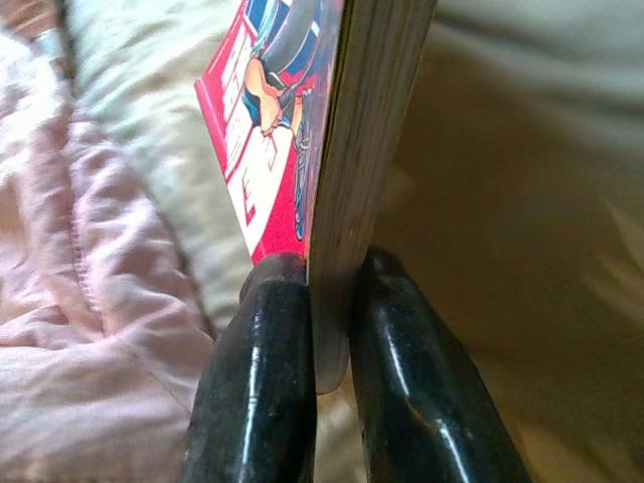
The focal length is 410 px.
I want to know how far the surface at <209, 317> is from the camera. A rough figure will do.
Along the camera's viewing axis, the surface at <209, 317> is 177 millimeters out.

Tell me the distance between the camera and the surface at <249, 146>. A rough figure will do.
The depth of the surface at <249, 146> is 167 millimeters.

Order the surface at <615, 437> and the book near <352, 151> by distance to the camera: which is closest?
Of the surface at <615, 437> and the book near <352, 151>, the camera is closer to the book near <352, 151>.

How distant is the surface at <187, 165> from the book near <352, 151>? A rough figure will do.
In the real scene, the book near <352, 151> and the surface at <187, 165> are separated by 186 millimeters, point to point.

